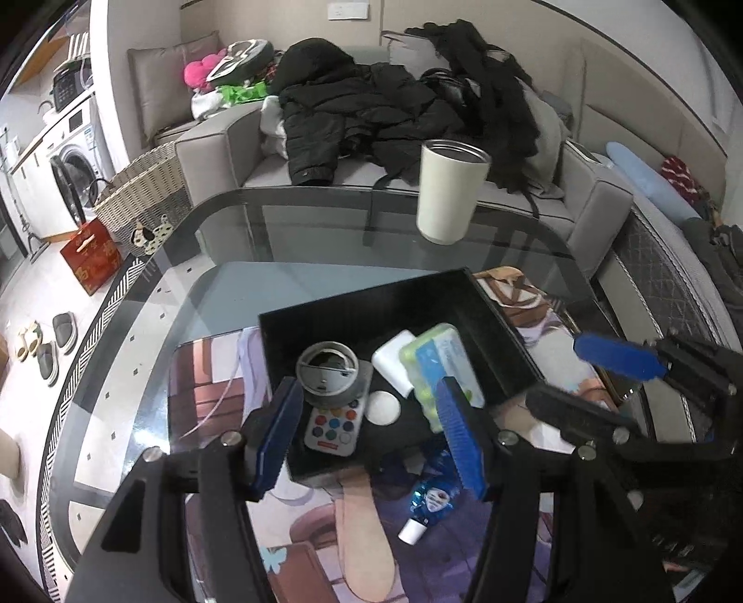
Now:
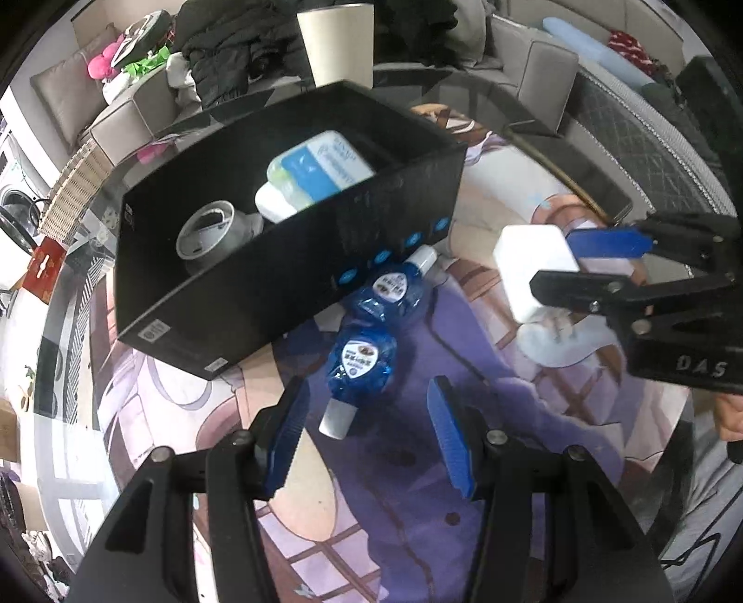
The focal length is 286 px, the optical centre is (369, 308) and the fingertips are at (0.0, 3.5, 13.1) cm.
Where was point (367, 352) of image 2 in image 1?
[442, 496]
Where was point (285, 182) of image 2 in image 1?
[412, 365]
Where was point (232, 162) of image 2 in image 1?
[361, 317]
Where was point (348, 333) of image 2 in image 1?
[431, 481]
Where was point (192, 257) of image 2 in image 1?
[316, 392]
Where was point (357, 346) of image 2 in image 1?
[437, 492]
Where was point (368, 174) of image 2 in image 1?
[471, 374]
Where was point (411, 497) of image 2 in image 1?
[443, 580]
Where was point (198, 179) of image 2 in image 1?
[325, 322]
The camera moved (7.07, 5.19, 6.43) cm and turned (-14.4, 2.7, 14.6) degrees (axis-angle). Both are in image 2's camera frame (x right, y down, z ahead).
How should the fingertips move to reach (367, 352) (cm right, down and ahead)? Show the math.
Match in image 1: (442, 496)
Lens distortion: too large to triangulate
Depth: about 13.0 cm
Right of the camera = (x - centre x) * depth / focal length = (367 - 369) * 13.0 / 286 = -0.1 cm
Down from the camera = (y - centre y) * depth / focal length = (352 - 308) * 13.0 / 286 = 2.0 cm
From the fingertips = (right, down, depth) - fingertips = (-0.1, 2.0, 13.0) - (0.0, 3.5, 13.1) = (-0.1, -1.5, -0.1) cm
Would the fingertips close on that exact spot? maybe
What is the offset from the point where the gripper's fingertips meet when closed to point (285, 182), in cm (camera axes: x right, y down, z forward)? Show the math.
Match in image 1: (412, 365)
Lens distortion: too large to triangulate
Depth: about 13.8 cm
Right of the camera: about -4.5 cm
Down from the camera: about -6.8 cm
From the fingertips = (right, down, depth) - fingertips = (-4.5, -6.8, 13.8) - (0.0, 3.5, 13.1) = (-4.5, -10.3, 0.7) cm
Would the fingertips close on that exact spot? no
